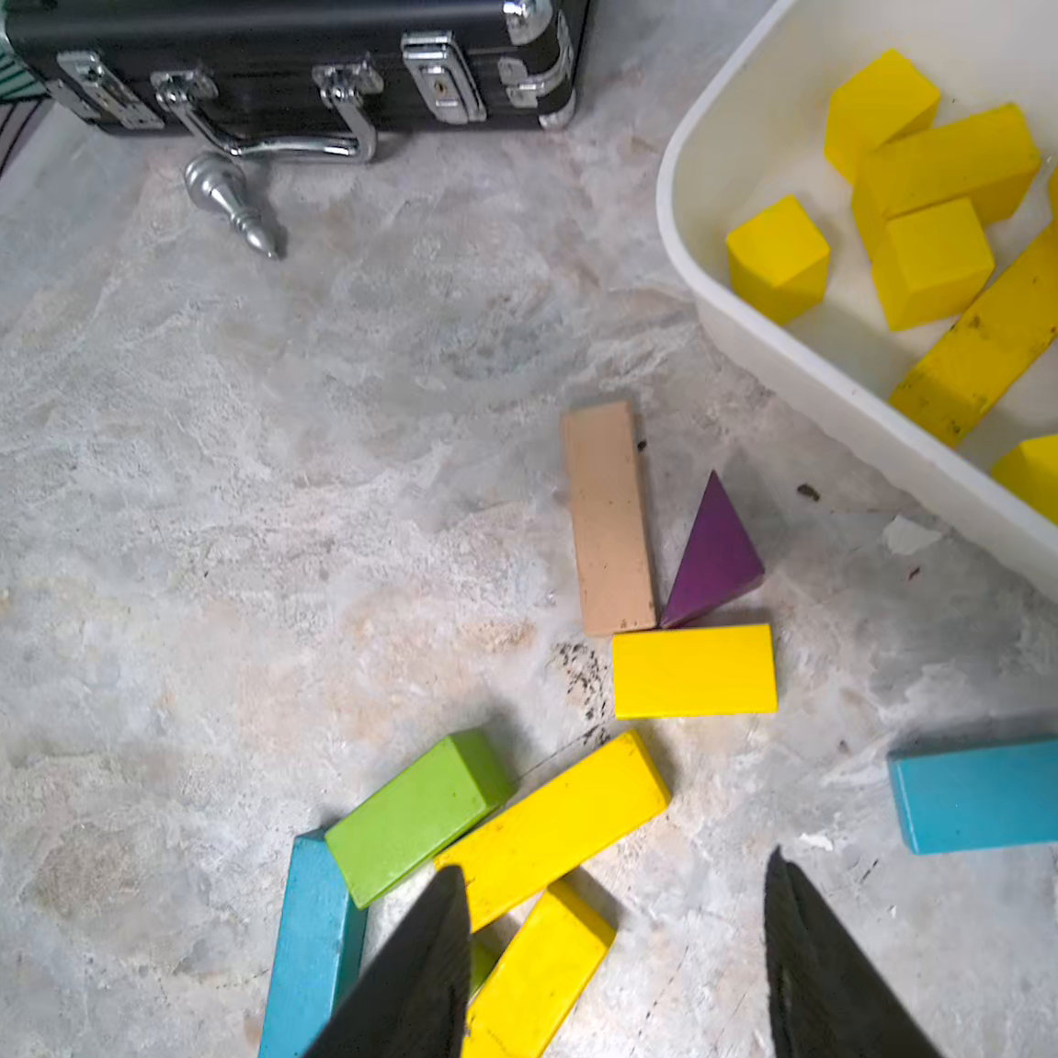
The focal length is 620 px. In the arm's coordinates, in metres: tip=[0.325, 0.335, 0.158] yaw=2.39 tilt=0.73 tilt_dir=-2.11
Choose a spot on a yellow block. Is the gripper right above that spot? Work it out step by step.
Yellow block: at (608, 794)
Spot straight below the gripper: (677, 787)
Error right in the picture ≈ -0.023 m
Error up in the picture ≈ -0.001 m
Picture right, in the arm's axes = (cos(yaw), sin(yaw)) = (cos(2.39), sin(2.39)) = (-0.731, 0.683)
Picture up, in the arm's axes = (-sin(yaw), cos(yaw)) = (-0.683, -0.731)
Move = error right * picture right + error up * picture up = -0.023 * (-0.731, 0.683) + (-0.001) * (-0.683, -0.731) = (0.017, -0.015) m
Goal = tip + move = (0.325, 0.335) + (0.017, -0.015) = (0.342, 0.320) m
Length of the move = sqrt(0.017^2 + (-0.015)^2) = 0.023 m
Lined up (within 0.02 m)? 0.023 >= 0.02, so no
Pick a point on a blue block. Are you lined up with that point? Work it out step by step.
Blue block: at (1013, 794)
Spot straight below the gripper: (677, 787)
Error right in the picture ≈ 0.112 m
Error up in the picture ≈ 0.002 m
Picture right, in the arm's axes = (cos(yaw), sin(yaw)) = (cos(2.39), sin(2.39)) = (-0.731, 0.683)
Picture up, in the arm's axes = (-sin(yaw), cos(yaw)) = (-0.683, -0.731)
Move = error right * picture right + error up * picture up = 0.112 * (-0.731, 0.683) + 0.002 * (-0.683, -0.731) = (-0.083, 0.075) m
Goal = tip + move = (0.325, 0.335) + (-0.083, 0.075) = (0.242, 0.410) m
Length of the move = sqrt((-0.083)^2 + 0.075^2) = 0.112 m
Lined up (within 0.02 m)? 0.112 >= 0.02, so no
